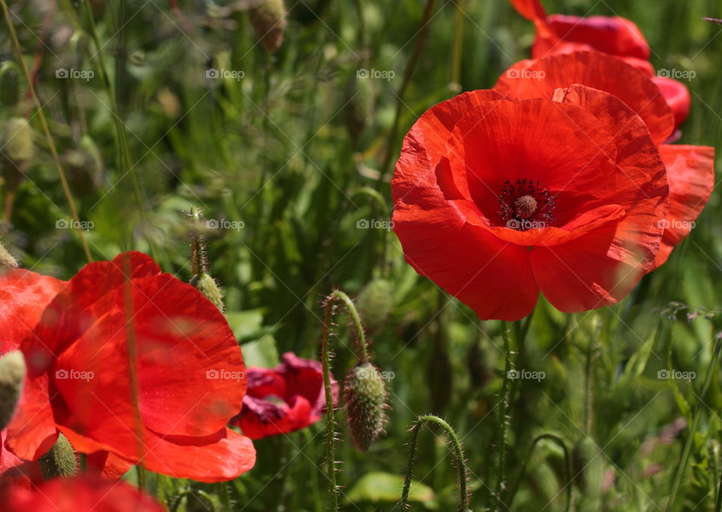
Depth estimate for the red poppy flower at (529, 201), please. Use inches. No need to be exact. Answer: About 14in
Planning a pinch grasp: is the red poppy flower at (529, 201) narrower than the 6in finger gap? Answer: Yes
